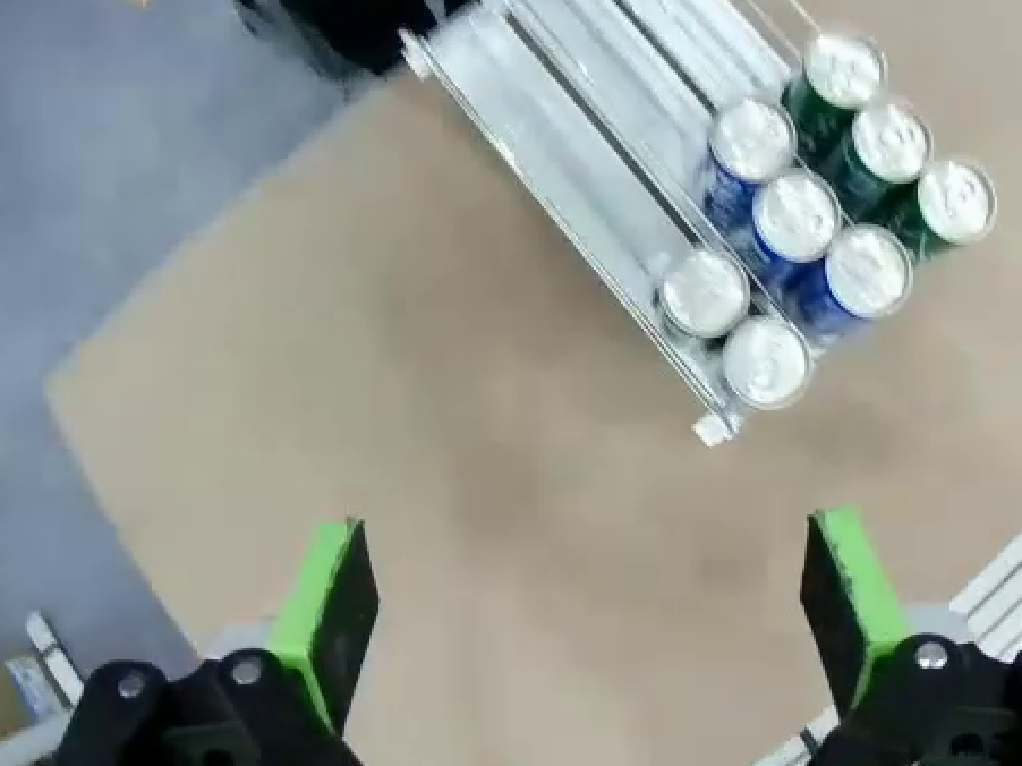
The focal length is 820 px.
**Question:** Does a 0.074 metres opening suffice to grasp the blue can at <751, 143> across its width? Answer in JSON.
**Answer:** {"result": true}

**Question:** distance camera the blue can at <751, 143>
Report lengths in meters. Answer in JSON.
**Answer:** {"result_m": 0.467}

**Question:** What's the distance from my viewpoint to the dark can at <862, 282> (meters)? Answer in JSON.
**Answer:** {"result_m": 0.450}

